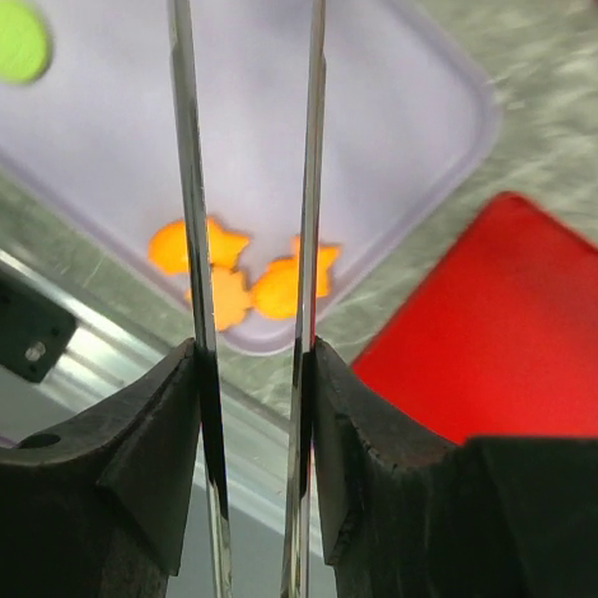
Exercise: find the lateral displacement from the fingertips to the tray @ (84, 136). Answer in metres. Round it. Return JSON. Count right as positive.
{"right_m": -0.11}
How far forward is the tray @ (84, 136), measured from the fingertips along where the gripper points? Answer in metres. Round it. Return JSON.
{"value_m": 0.18}
